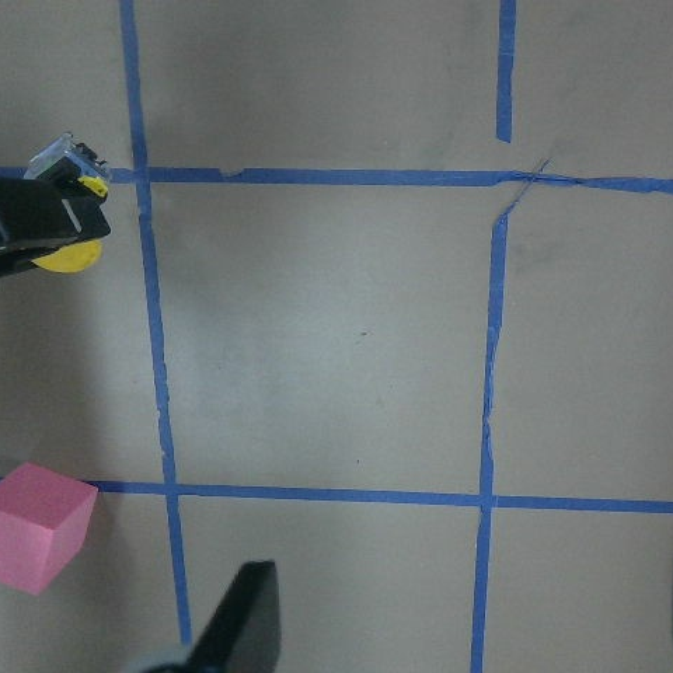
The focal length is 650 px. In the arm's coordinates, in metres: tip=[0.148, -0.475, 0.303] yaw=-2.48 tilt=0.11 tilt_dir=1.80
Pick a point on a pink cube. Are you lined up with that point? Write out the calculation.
Pink cube: pixel (30, 522)
Where the gripper would land: (463, 332)
Gap right in the picture ≈ -0.305 m
Gap up in the picture ≈ -0.122 m
Picture right, in the arm's axes = (cos(yaw), sin(yaw)) = (cos(-2.48), sin(-2.48)) = (-0.789, -0.614)
Picture up, in the arm's axes = (-sin(yaw), cos(yaw)) = (0.614, -0.789)
Move = gap right * picture right + gap up * picture up = -0.305 * (-0.789, -0.614) + (-0.122) * (0.614, -0.789) = (0.166, 0.284) m
Target = tip + move = (0.148, -0.475) + (0.166, 0.284) = (0.314, -0.191) m
Distance to move = sqrt(0.166^2 + 0.284^2) = 0.329 m
Lined up (within 0.02 m)? 0.329 >= 0.02, so no
